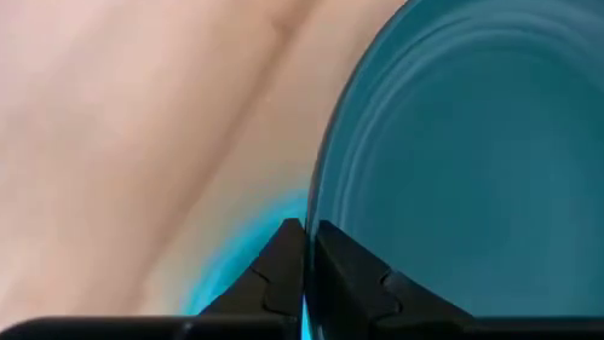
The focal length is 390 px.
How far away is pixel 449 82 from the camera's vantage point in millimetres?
135

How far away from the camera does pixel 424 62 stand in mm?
129

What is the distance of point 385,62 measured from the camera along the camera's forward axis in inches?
4.69

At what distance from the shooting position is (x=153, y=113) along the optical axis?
165 mm

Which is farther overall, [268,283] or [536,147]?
[536,147]

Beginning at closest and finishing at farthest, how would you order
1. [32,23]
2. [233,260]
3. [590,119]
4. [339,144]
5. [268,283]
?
[268,283] → [339,144] → [32,23] → [590,119] → [233,260]

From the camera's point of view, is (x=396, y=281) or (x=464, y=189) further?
(x=464, y=189)

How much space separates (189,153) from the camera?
17.6 cm

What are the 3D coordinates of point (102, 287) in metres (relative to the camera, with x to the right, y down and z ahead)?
(-0.084, 0.050, 0.160)

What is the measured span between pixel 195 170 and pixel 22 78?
0.249 feet

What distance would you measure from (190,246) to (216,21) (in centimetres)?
10.5

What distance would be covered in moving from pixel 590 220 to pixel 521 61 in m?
0.070

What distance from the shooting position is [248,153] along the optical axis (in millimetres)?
193

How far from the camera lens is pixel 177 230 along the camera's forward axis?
17.7cm

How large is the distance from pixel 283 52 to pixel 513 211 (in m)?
0.125

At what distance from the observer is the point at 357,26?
0.225 meters

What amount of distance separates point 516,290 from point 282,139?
12.1 cm

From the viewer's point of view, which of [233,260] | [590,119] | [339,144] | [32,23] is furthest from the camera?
[233,260]

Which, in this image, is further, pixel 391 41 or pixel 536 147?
pixel 536 147

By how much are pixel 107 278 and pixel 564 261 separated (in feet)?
0.603

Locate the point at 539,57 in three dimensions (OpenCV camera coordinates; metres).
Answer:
(0.086, -0.041, 0.147)

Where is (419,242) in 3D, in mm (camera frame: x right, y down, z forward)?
(39, 24, 134)

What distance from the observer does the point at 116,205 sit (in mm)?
160
